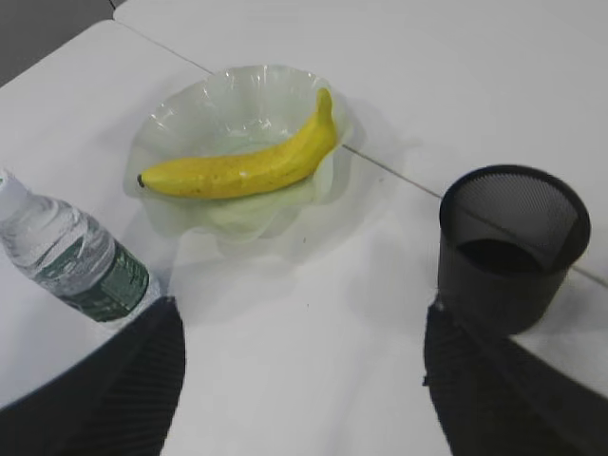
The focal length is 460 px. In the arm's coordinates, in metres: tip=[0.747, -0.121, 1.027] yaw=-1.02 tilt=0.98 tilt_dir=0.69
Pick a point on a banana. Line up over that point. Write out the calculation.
Banana: pixel (242, 166)
Going straight down, the gripper lands at: (369, 421)
Offset right in the image ≈ -0.097 m
Offset up in the image ≈ 0.222 m
Image right, in the arm's axes = (cos(yaw), sin(yaw)) = (cos(-1.02), sin(-1.02)) = (0.523, -0.852)
Image up, in the arm's axes = (-sin(yaw), cos(yaw)) = (0.852, 0.523)
Move = offset right * image right + offset up * image up = -0.097 * (0.523, -0.852) + 0.222 * (0.852, 0.523) = (0.138, 0.199) m
Goal = tip + move = (0.747, -0.121) + (0.138, 0.199) = (0.885, 0.078) m
Distance to move = sqrt(0.138^2 + 0.199^2) = 0.242 m
Lined up already (within 0.02 m)? 0.242 >= 0.02, so no
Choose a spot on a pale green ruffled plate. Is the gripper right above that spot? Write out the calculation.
Pale green ruffled plate: pixel (237, 87)
Going straight down, the gripper lands at: (369, 421)
Offset right in the image ≈ -0.112 m
Offset up in the image ≈ 0.337 m
Image right, in the arm's axes = (cos(yaw), sin(yaw)) = (cos(-1.02), sin(-1.02)) = (0.523, -0.852)
Image up, in the arm's axes = (-sin(yaw), cos(yaw)) = (0.852, 0.523)
Move = offset right * image right + offset up * image up = -0.112 * (0.523, -0.852) + 0.337 * (0.852, 0.523) = (0.229, 0.272) m
Goal = tip + move = (0.747, -0.121) + (0.229, 0.272) = (0.976, 0.151) m
Distance to move = sqrt(0.229^2 + 0.272^2) = 0.356 m
Lined up (within 0.02 m)? 0.356 >= 0.02, so no
